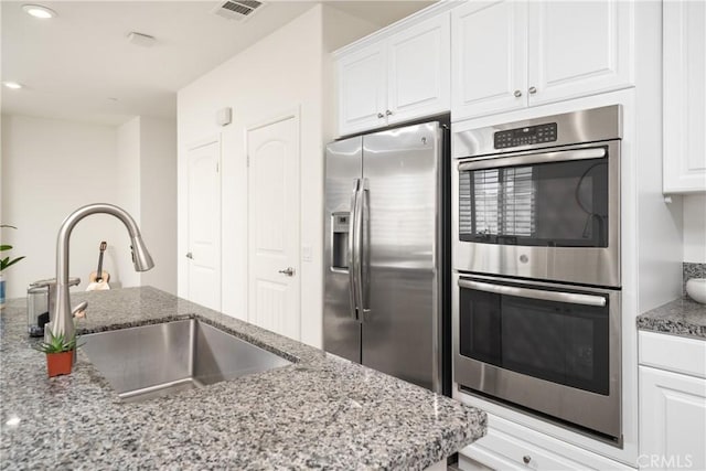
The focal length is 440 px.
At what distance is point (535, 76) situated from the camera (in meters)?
1.82

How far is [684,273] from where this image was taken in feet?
6.57

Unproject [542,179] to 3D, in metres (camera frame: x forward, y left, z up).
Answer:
(1.77, -0.76, 0.23)

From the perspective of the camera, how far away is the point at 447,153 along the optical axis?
2.16 meters

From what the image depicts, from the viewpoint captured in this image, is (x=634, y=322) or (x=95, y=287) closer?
(x=634, y=322)

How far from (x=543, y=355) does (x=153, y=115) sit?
222 inches

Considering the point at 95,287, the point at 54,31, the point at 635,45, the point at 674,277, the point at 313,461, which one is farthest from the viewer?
the point at 95,287

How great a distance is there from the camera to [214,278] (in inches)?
160

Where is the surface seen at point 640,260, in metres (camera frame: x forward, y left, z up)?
(1.60, -1.05, -0.09)

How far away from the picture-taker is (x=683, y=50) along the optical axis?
175 cm

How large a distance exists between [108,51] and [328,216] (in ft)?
8.09

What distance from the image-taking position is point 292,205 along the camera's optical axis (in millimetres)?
3057

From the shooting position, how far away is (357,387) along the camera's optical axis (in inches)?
37.2

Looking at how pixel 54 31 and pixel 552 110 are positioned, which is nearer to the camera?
pixel 552 110

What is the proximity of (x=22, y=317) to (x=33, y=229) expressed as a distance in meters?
5.13

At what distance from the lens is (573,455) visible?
5.72ft

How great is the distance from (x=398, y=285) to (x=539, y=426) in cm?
89

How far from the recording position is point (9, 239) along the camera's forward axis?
5648 millimetres

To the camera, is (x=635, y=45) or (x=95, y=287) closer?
(x=635, y=45)

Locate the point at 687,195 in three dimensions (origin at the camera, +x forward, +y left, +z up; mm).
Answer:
(1998, -1527, 181)

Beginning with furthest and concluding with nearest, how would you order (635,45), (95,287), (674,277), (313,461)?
(95,287) > (674,277) > (635,45) > (313,461)

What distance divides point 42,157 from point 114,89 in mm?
2123

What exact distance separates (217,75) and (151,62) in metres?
0.56
